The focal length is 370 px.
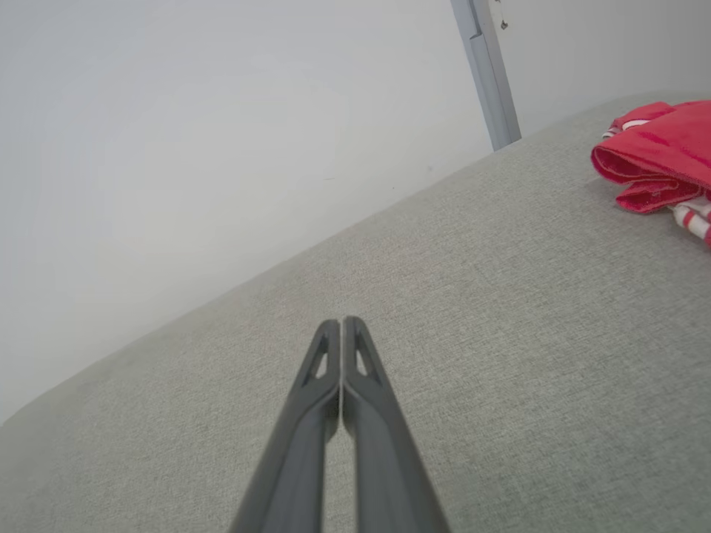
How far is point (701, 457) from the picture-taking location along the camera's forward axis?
14.6cm

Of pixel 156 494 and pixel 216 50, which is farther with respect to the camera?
pixel 216 50

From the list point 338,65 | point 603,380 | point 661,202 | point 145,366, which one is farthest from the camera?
point 338,65

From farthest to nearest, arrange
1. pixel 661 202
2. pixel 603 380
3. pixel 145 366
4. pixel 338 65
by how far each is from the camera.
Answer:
pixel 338 65, pixel 145 366, pixel 661 202, pixel 603 380

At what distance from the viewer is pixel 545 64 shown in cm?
61.4

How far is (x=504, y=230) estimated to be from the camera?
0.981 feet

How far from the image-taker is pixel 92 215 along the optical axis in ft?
1.796

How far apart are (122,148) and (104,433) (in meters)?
0.396

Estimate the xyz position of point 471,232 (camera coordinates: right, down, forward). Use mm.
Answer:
(97, -29, 317)

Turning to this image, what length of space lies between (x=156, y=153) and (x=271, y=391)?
0.440m

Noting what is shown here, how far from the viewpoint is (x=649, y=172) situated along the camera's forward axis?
23.8cm

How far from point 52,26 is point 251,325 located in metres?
0.464

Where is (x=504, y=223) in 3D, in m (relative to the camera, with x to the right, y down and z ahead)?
(0.120, -0.034, 0.306)

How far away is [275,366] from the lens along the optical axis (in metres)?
0.294

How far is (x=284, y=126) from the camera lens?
1.823ft

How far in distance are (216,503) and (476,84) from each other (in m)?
0.615

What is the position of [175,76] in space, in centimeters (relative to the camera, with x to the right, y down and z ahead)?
(-25.2, -26.6, 49.9)

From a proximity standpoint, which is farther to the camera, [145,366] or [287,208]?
[287,208]

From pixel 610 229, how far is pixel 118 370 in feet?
1.736

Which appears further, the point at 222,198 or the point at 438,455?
the point at 222,198

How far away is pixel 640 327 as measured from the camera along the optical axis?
193 mm

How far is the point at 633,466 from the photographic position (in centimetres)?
15.3

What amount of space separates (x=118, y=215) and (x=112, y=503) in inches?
17.23
